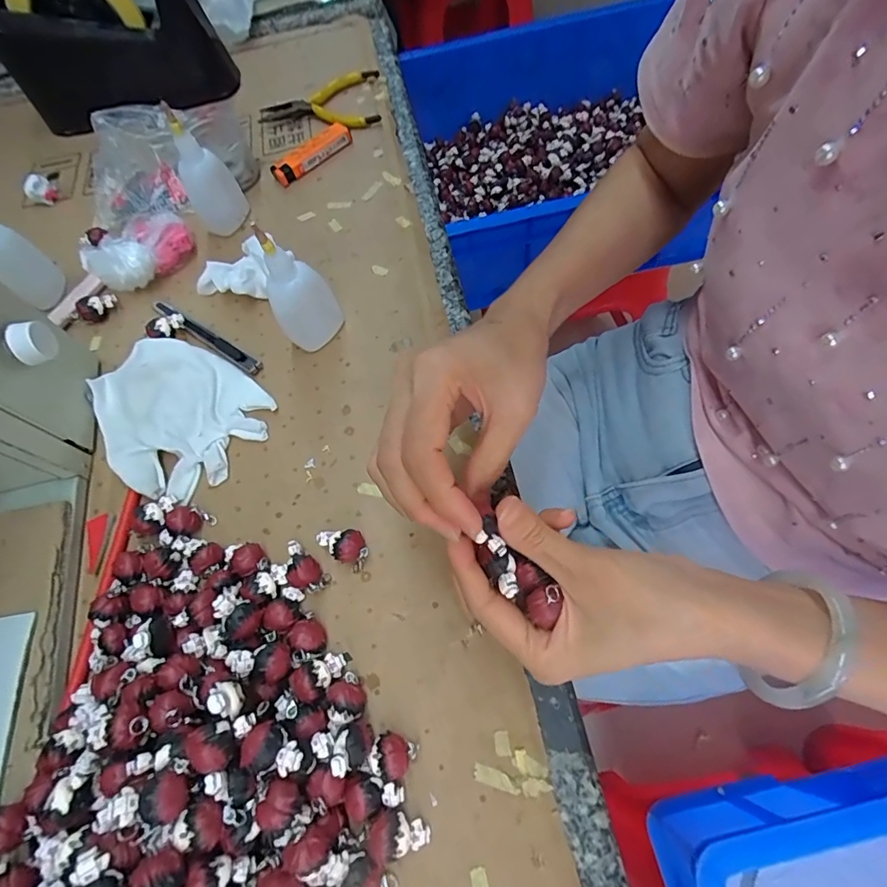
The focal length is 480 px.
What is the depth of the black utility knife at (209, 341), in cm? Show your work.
Edges: (155, 304), (259, 372)
Physical size across the view ≈ 9.5 cm
Size in pixels = √((259 − 155)² + (372 − 304)²) = 124 px
Depth = focal length × physical size ÷ size in pixels = 480 × 9.5 ÷ 124 = 36.8 cm
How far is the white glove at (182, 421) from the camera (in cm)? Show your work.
Edges: (116, 369), (227, 480)
Physical size across the view ≈ 11.2 cm
Size in pixels = √((227 − 116)² + (480 − 369)²) = 157 px
Depth = focal length × physical size ÷ size in pixels = 480 × 11.2 ÷ 157 = 34.2 cm
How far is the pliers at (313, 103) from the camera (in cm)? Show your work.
Edges: (259, 120), (379, 115)
Physical size across the view ≈ 11.7 cm
Size in pixels = √((379 − 259)² + (120 − 115)²) = 120 px
Depth = focal length × physical size ÷ size in pixels = 480 × 11.7 ÷ 120 = 46.8 cm
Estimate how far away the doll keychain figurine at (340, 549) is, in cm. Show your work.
Edges: (317, 541), (366, 541)
Physical size across the view ≈ 3.0 cm
Size in pixels = 366 − 317 = 49 px
Depth = focal length × physical size ÷ size in pixels = 480 × 3.0 ÷ 49 = 29.4 cm
